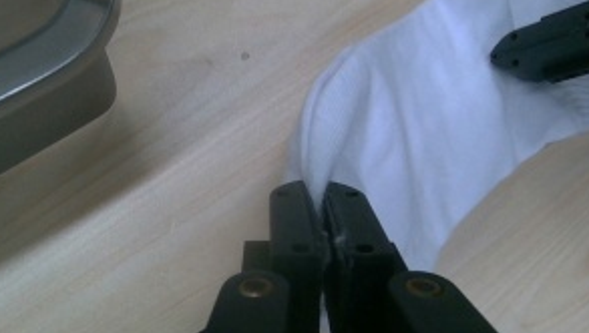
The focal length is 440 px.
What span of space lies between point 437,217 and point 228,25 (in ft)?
0.39

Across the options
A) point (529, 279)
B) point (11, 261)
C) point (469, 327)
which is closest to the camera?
point (469, 327)

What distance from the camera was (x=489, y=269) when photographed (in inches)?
7.60

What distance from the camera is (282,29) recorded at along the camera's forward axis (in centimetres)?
18.6

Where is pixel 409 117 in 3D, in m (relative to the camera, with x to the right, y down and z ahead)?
(0.048, -0.021, 0.189)

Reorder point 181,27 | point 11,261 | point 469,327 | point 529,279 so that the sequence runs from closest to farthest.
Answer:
point 469,327 < point 11,261 < point 181,27 < point 529,279

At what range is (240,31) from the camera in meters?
0.18

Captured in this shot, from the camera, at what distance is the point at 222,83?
0.581 ft

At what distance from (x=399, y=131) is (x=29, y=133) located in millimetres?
136

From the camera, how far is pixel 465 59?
0.656 feet

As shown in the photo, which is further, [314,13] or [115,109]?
[314,13]

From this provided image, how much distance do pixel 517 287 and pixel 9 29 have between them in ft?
0.77

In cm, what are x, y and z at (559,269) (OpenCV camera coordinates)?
(12.0, 4.7, 20.2)

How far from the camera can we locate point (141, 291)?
0.519ft

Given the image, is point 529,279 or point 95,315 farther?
point 529,279

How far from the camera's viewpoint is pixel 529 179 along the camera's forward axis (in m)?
0.20

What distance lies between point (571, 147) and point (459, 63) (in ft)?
0.23

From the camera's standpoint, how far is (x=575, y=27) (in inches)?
6.77

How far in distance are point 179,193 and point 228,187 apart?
0.02 m

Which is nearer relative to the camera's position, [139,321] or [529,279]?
[139,321]

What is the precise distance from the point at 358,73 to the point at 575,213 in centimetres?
12.4

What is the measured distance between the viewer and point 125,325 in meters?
0.15

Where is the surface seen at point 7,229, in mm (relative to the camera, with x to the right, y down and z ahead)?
(-104, 23, 150)
